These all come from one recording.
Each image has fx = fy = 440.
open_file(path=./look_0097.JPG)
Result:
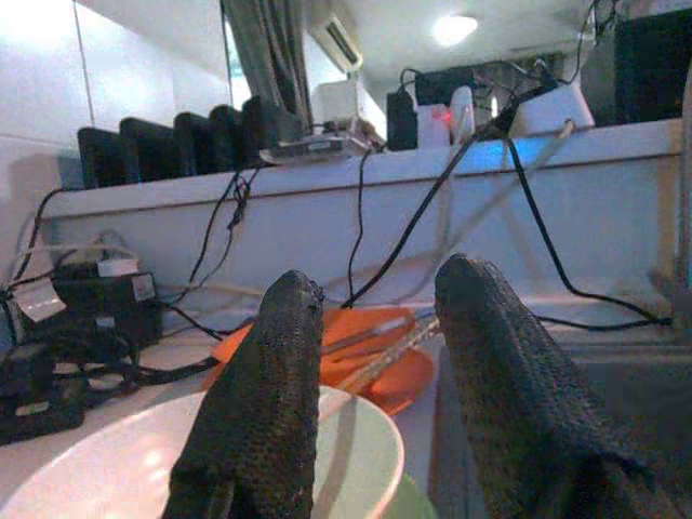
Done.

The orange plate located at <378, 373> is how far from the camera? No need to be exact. Approximately 26 cm
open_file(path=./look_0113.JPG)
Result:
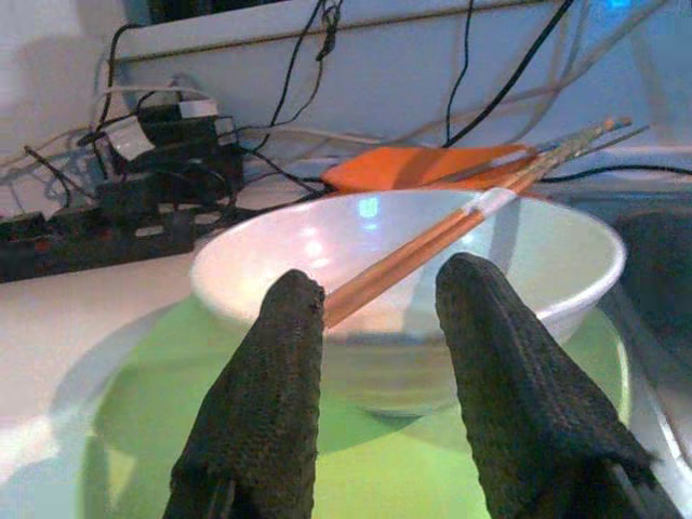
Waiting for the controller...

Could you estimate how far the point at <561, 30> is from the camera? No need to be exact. Approximately 45 cm
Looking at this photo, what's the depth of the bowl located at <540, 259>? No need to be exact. Approximately 19 cm
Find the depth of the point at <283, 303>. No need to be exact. Approximately 9 cm
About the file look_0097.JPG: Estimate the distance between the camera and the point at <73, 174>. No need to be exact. Approximately 75 cm
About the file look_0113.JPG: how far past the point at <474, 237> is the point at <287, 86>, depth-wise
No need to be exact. Approximately 37 cm
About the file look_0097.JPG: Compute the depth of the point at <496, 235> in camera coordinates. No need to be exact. Approximately 54 cm
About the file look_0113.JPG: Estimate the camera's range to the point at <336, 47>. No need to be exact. Approximately 54 cm
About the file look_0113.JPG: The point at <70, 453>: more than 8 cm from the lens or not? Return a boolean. True
